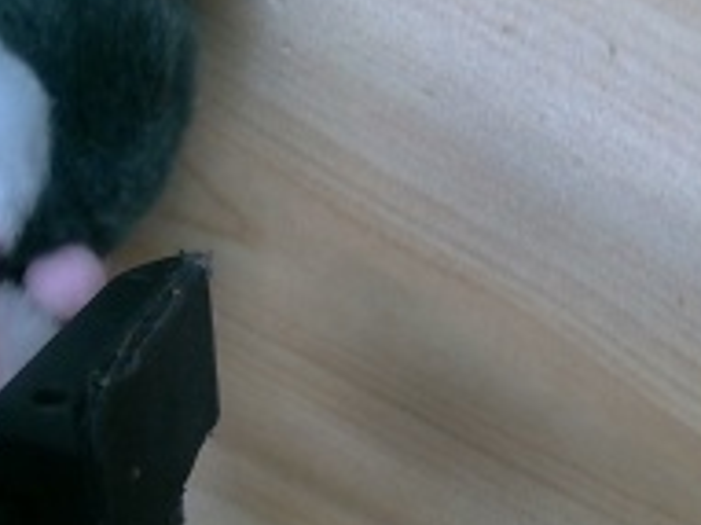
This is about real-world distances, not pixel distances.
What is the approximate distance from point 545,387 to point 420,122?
0.052 metres

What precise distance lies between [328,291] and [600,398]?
5.3cm

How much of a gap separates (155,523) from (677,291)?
0.343 ft

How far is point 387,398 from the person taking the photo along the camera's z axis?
0.456 feet

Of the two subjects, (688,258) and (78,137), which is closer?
(78,137)

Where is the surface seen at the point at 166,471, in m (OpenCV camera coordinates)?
(-0.019, 0.022, 0.084)

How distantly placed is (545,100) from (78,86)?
0.083 m

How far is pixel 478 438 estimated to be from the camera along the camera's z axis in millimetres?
140

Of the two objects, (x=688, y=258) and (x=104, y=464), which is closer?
(x=104, y=464)

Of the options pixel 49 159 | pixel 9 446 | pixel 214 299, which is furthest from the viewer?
pixel 214 299

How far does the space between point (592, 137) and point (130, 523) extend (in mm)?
107

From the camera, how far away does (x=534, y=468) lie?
0.140 m

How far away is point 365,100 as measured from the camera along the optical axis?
0.142 metres

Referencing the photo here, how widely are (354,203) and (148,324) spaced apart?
0.064 meters

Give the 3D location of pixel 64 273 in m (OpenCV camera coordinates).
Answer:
(-0.036, 0.001, 0.103)

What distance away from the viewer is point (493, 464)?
140 millimetres

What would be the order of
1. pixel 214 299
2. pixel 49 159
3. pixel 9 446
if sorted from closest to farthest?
pixel 9 446, pixel 49 159, pixel 214 299

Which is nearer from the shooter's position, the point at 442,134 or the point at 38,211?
the point at 38,211

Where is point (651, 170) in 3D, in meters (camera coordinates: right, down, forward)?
(0.056, -0.017, 0.145)

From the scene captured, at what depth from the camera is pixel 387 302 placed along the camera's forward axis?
140mm

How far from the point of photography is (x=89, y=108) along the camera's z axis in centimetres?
9.7

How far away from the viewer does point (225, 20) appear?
0.141 meters

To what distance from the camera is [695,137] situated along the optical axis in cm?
14.6
